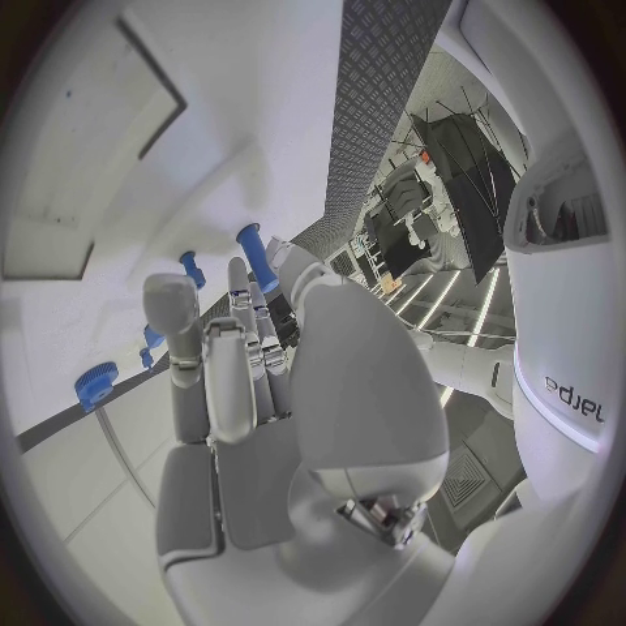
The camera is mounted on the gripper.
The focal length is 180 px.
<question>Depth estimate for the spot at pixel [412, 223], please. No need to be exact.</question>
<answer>around 80 inches</answer>
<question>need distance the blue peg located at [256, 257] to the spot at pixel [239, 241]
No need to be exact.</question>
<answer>around 1 inch</answer>
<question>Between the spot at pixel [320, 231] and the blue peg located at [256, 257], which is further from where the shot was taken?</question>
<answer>the spot at pixel [320, 231]</answer>
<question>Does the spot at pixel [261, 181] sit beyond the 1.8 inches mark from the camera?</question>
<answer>yes</answer>
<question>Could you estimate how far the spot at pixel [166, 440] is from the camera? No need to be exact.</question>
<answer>around 26 inches</answer>
